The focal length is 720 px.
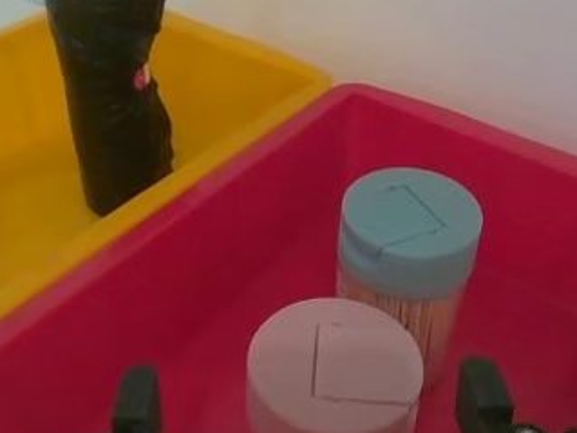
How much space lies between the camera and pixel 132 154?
350 mm

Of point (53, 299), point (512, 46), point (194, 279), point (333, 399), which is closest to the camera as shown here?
point (333, 399)

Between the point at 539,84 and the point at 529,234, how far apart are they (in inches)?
3.34

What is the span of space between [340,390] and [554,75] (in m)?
0.226

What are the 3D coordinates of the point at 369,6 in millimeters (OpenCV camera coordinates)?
(45, -116, 395)

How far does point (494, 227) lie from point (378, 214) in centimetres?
10.1

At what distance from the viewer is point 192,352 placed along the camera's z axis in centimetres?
30.5

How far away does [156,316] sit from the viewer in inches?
11.12

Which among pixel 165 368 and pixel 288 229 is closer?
pixel 165 368

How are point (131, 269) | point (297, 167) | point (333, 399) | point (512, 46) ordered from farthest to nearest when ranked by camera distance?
point (512, 46) → point (297, 167) → point (131, 269) → point (333, 399)

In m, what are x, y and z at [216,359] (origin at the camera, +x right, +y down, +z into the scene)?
(-0.031, 0.061, 0.303)

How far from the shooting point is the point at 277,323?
21.1 cm

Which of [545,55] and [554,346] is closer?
[554,346]

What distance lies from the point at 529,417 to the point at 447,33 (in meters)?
0.198

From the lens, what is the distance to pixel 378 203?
10.06 inches

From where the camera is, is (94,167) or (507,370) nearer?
(507,370)

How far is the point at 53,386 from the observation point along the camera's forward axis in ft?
0.809

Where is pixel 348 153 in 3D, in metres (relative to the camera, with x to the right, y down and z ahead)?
(0.030, -0.032, 0.360)

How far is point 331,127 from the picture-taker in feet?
1.114

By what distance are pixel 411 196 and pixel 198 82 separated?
183mm

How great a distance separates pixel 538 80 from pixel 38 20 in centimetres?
27.1

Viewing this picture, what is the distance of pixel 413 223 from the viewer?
0.815 ft

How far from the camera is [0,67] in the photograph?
389 mm
